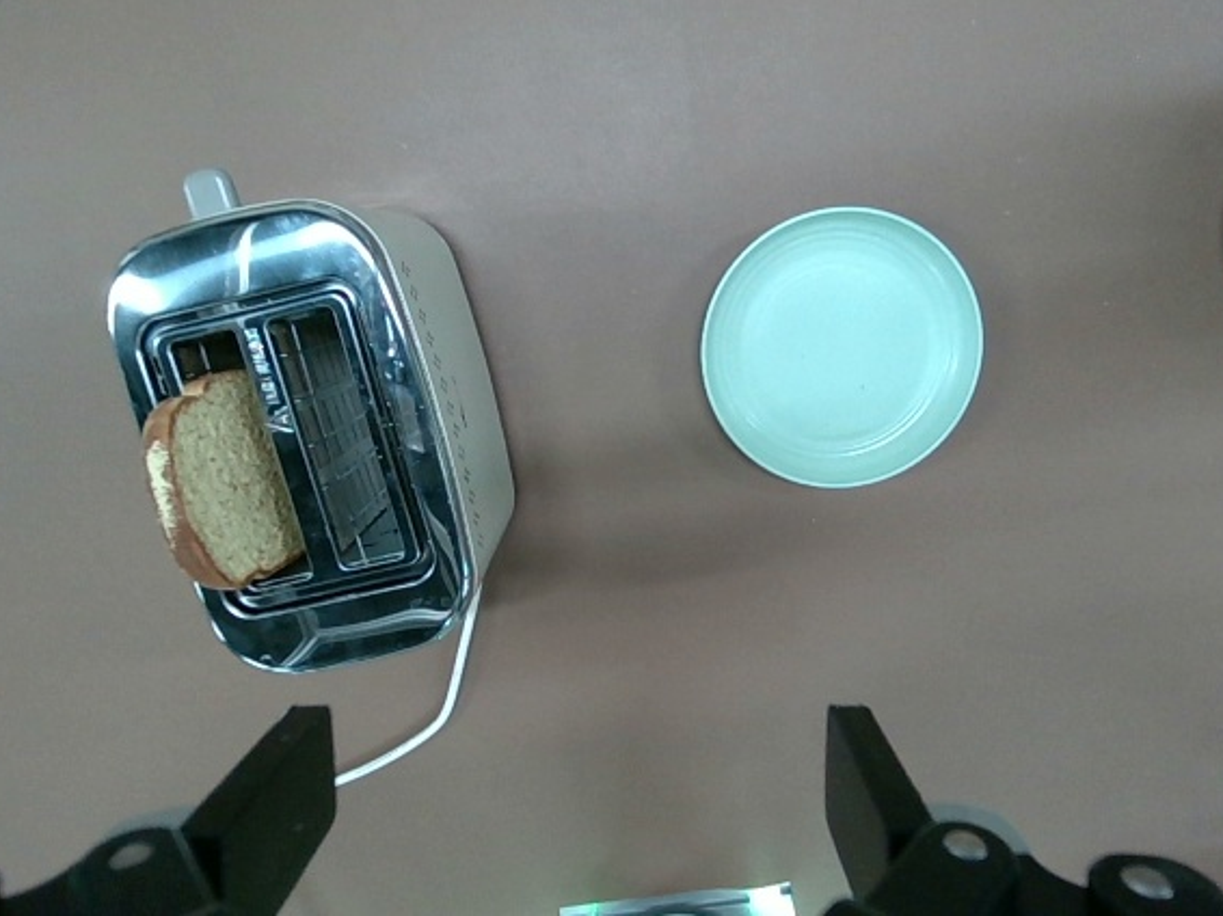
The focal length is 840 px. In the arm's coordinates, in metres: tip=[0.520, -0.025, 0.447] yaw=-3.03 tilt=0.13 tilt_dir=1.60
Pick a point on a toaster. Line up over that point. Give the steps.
Toaster: pixel (448, 383)
Going straight down, the gripper lands at: (627, 356)
Gap right in the image: about -0.099 m
Gap up in the image: about 0.008 m, ignoring height (the point only appears below the landing spot because of the viewpoint)
Image right, in the arm's axes = (cos(yaw), sin(yaw)) = (cos(-3.03), sin(-3.03)) = (-0.994, -0.111)
Image up, in the arm's axes = (-sin(yaw), cos(yaw)) = (0.111, -0.994)
Move = gap right * image right + gap up * image up = -0.099 * (-0.994, -0.111) + 0.008 * (0.111, -0.994) = (0.099, 0.003) m
Goal = tip + move = (0.520, -0.025) + (0.099, 0.003) = (0.619, -0.022) m
Distance to move = sqrt(0.099^2 + 0.003^2) = 0.099 m
Already lined up (within 0.02 m)? 0.099 >= 0.02, so no
